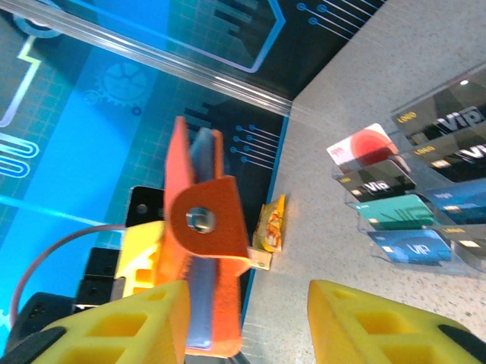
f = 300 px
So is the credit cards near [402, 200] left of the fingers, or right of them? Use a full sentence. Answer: The lateral correction needed for the credit cards near [402, 200] is to the right.
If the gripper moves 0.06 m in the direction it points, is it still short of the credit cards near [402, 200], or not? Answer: Yep.
